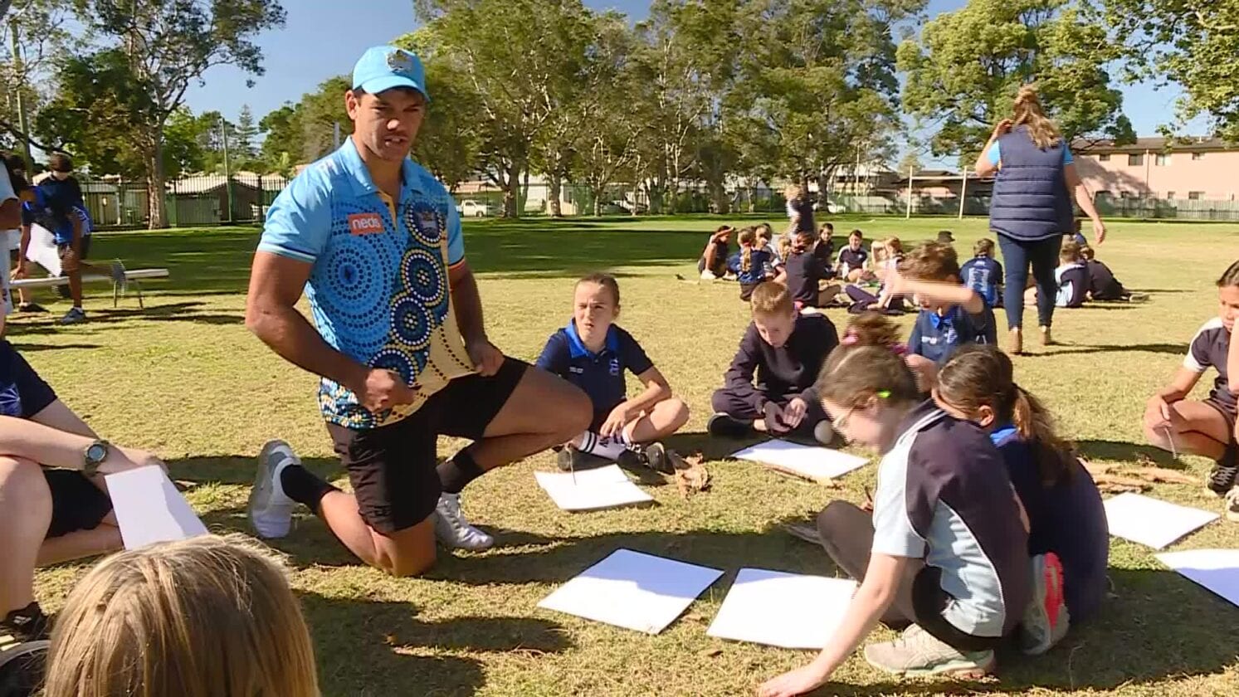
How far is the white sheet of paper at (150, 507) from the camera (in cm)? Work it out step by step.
Edge pixels: (123, 546), (206, 527)
Physical size ~ 18.5 cm
Size in pixels = sqrt((206 - 123)**2 + (546 - 527)**2) = 85 px
Focal length ~ 910 px
Distance from the camera = focal length * physical size / size in pixels = 910 * 18.5 / 85 = 198.1 cm
